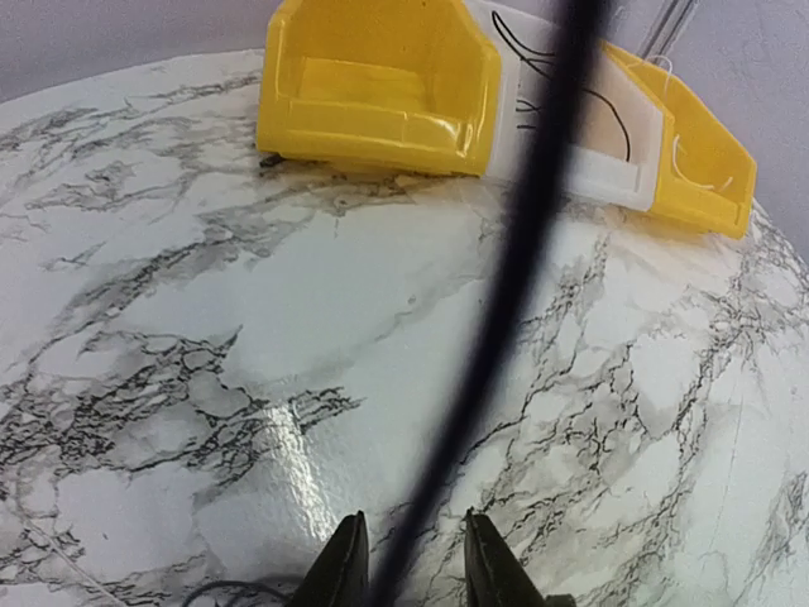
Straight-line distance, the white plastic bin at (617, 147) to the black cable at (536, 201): 8 cm.
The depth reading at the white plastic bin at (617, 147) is 26 cm.
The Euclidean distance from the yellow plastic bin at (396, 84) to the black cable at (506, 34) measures 10 cm.
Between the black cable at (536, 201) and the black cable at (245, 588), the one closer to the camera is the black cable at (245, 588).
